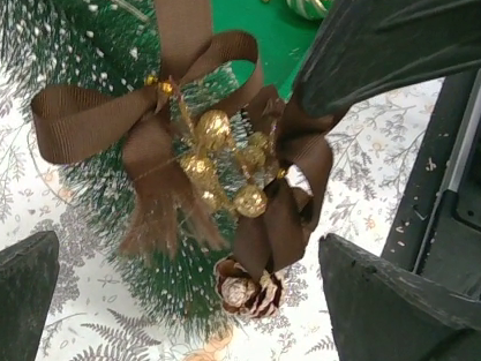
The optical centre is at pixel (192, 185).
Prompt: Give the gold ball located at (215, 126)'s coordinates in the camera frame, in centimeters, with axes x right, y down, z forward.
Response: (0.8, -2.0, 15.4)

